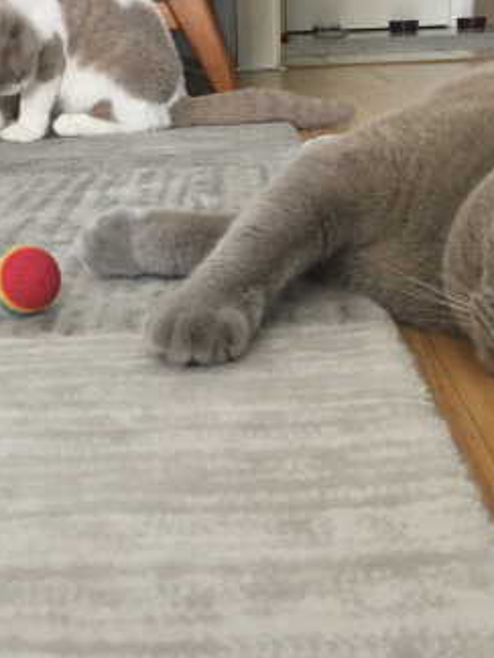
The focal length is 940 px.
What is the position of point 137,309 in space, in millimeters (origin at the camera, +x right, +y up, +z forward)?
(-107, 19, 922)

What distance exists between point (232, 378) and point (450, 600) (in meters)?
0.31

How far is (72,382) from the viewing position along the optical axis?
0.75 metres

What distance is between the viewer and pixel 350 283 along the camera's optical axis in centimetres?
96

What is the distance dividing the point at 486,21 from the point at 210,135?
4.26 meters

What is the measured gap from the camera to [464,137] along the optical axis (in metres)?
0.95

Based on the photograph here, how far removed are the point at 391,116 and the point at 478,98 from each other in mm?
103

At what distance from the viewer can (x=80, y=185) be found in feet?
4.94

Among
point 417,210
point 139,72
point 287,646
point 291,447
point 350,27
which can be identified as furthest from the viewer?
point 350,27

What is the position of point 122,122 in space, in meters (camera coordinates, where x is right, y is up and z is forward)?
(-0.27, 0.46, 2.10)

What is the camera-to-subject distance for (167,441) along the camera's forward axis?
653 millimetres

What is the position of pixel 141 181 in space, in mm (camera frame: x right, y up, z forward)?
(-170, 238, 1529)

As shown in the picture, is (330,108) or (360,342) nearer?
(360,342)

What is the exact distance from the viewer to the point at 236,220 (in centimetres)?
94

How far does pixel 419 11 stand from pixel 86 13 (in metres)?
3.89

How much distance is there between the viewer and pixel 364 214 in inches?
36.7

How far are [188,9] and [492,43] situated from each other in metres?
2.43

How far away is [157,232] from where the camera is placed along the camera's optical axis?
1.01 meters

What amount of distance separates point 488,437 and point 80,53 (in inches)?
62.2

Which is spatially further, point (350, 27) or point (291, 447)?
point (350, 27)

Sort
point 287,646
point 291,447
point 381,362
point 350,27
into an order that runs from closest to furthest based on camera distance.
point 287,646 → point 291,447 → point 381,362 → point 350,27

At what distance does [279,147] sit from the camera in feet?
5.87

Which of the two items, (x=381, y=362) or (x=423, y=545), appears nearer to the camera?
(x=423, y=545)
